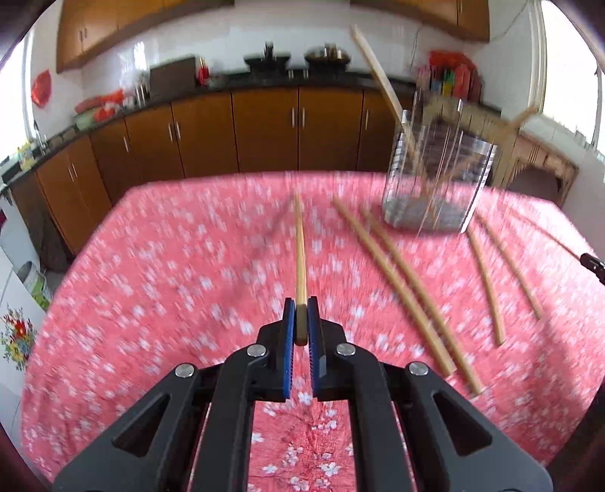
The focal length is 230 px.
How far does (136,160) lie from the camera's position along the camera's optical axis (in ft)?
3.840

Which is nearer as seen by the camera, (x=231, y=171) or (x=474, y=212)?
(x=474, y=212)

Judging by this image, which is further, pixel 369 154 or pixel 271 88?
pixel 369 154

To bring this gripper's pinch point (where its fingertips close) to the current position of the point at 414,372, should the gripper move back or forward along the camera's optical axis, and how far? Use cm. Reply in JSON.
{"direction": "back", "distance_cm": 7.0}

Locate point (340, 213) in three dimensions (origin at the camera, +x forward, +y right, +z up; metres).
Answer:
(0.292, 0.049, 0.041)

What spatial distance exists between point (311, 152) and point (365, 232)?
3.847ft

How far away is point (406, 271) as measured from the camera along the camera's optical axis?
215mm

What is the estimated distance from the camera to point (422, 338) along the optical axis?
163 mm

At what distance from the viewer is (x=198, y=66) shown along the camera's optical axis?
121.5cm

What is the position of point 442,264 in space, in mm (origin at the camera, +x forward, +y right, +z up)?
(226, 157, -20)

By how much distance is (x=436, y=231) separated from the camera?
265mm

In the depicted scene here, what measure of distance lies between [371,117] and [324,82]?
340 mm

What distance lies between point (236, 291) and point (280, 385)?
0.477 feet

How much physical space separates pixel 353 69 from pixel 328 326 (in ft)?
6.269

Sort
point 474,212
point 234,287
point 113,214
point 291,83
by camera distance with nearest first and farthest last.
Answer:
1. point 234,287
2. point 113,214
3. point 474,212
4. point 291,83

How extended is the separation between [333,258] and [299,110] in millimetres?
1164

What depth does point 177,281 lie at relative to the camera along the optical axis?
0.203m

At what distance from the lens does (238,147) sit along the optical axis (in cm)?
123.6

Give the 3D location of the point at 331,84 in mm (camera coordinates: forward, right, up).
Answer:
(1030, 160, 863)

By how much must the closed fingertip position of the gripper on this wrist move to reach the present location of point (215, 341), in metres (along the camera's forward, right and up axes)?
(0.031, -0.067, -0.040)

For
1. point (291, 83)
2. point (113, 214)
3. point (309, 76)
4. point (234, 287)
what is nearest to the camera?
point (234, 287)

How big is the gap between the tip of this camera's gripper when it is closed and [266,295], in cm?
7.4

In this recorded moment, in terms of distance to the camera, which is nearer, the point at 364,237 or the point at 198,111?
the point at 364,237

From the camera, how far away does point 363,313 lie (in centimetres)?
18.4

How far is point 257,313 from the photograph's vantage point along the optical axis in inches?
7.19

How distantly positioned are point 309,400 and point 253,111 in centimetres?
130.6

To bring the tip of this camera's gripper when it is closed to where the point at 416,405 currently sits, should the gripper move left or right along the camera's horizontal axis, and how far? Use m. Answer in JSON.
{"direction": "right", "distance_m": 0.032}
